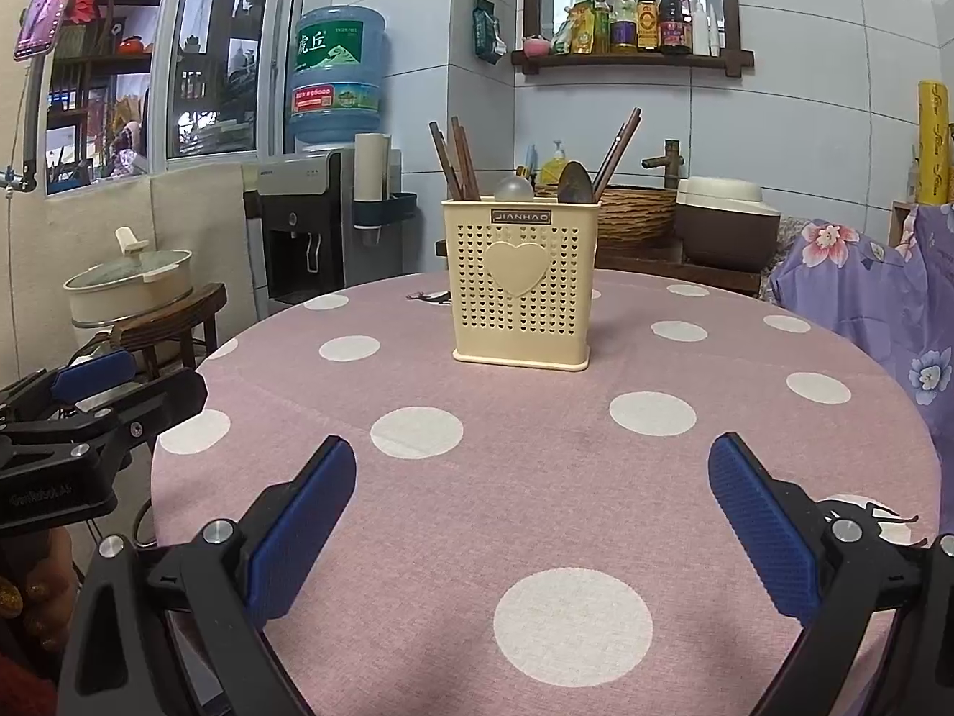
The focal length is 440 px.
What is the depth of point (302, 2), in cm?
101.4
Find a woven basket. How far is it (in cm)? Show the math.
Position in the image: (636, 212)
Edges: (633, 243), (639, 186)
Apparent size = √((639 − 633)² + (243 − 186)²) = 57 px
Actual size ≈ 13.4 cm
Depth = focal length × actual size / apparent size = 440 × 13.4 / 57 = 103.4 cm
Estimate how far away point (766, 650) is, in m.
0.132
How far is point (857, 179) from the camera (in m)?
1.042
